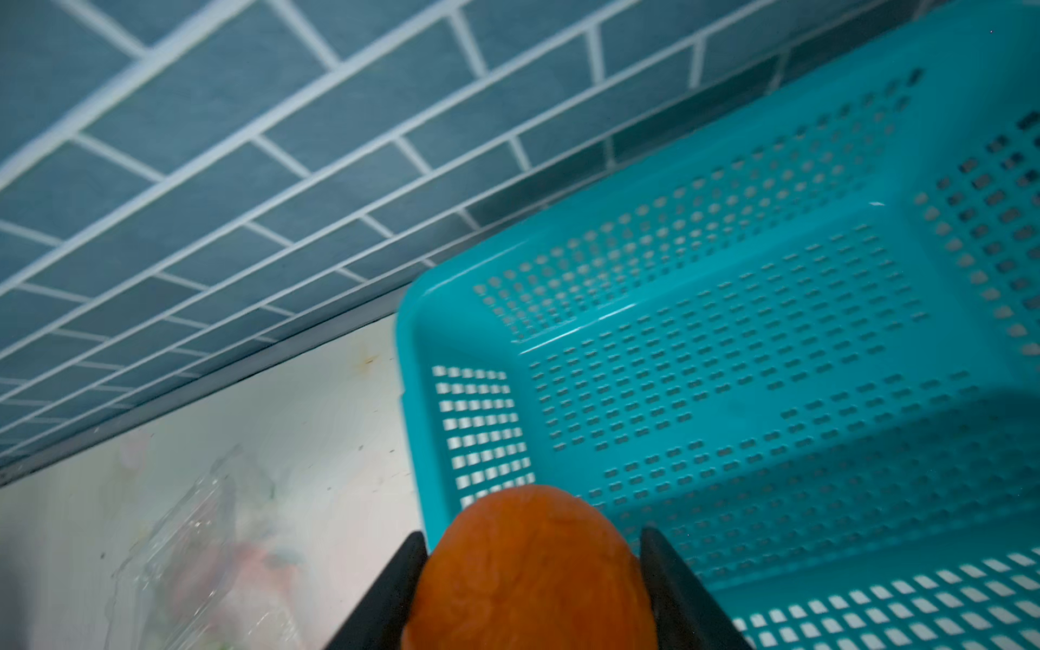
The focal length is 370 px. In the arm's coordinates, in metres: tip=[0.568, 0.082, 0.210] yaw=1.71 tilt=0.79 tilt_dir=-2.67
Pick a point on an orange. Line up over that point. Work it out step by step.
Orange: pixel (528, 580)
Where the gripper would land: (526, 544)
Offset right in the image ≈ 0.009 m
Offset up in the image ≈ 0.000 m
Image right, in the arm's axes = (cos(yaw), sin(yaw)) = (cos(1.71), sin(1.71)) = (-0.139, 0.990)
Image up, in the arm's axes = (-sin(yaw), cos(yaw)) = (-0.990, -0.139)
Move = offset right * image right + offset up * image up = 0.009 * (-0.139, 0.990) + 0.000 * (-0.990, -0.139) = (-0.001, 0.009) m
Goal = tip + move = (0.568, 0.082) + (-0.001, 0.009) = (0.567, 0.091) m
Length of the move = sqrt((-0.001)^2 + 0.009^2) = 0.009 m
Lined up before the move (within 0.02 m)? 0.009 < 0.02, so yes
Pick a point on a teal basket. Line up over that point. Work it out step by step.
Teal basket: pixel (742, 348)
Where the gripper would land: (526, 544)
Offset right in the image ≈ 0.100 m
Offset up in the image ≈ 0.087 m
Image right, in the arm's axes = (cos(yaw), sin(yaw)) = (cos(1.71), sin(1.71)) = (-0.139, 0.990)
Image up, in the arm's axes = (-sin(yaw), cos(yaw)) = (-0.990, -0.139)
Move = offset right * image right + offset up * image up = 0.100 * (-0.139, 0.990) + 0.087 * (-0.990, -0.139) = (-0.100, 0.087) m
Goal = tip + move = (0.568, 0.082) + (-0.100, 0.087) = (0.468, 0.169) m
Length of the move = sqrt((-0.100)^2 + 0.087^2) = 0.133 m
Lined up before the move (within 0.02 m)? 0.133 >= 0.02, so no
